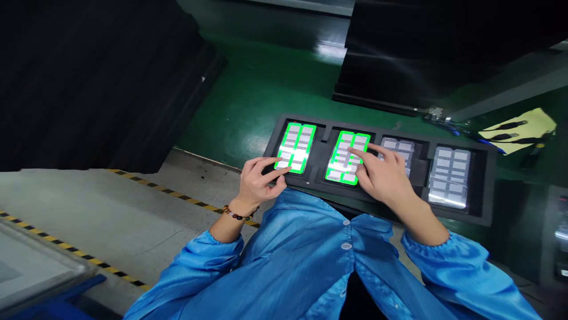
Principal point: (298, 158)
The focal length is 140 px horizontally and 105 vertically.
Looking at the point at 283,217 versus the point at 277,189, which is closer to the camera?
the point at 277,189

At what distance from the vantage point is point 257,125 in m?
0.38

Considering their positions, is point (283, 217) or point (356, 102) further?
point (283, 217)

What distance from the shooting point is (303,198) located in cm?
47.8

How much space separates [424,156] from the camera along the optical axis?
0.32 m

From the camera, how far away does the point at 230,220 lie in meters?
0.29

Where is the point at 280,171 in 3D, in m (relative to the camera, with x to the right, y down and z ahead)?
(-0.039, 0.037, 0.302)

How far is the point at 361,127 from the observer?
0.32 meters

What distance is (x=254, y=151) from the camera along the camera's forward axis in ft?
1.22

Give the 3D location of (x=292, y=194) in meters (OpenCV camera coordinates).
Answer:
(-0.023, 0.172, 0.505)

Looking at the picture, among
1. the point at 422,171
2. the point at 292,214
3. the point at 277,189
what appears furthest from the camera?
the point at 292,214

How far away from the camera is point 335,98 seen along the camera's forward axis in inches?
13.86

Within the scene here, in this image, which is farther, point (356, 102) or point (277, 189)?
point (356, 102)

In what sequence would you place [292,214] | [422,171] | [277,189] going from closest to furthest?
[277,189]
[422,171]
[292,214]

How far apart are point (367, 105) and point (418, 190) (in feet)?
0.93

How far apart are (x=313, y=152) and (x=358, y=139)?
0.378 feet

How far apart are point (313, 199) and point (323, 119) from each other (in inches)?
12.99

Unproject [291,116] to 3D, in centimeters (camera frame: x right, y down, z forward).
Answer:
(-1.7, -14.0, 34.3)

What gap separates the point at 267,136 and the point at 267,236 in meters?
0.37

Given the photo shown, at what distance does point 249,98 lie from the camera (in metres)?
0.39

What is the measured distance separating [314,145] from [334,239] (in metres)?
0.27

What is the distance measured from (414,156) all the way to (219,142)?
50.2 cm

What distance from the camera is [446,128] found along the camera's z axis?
0.34 m
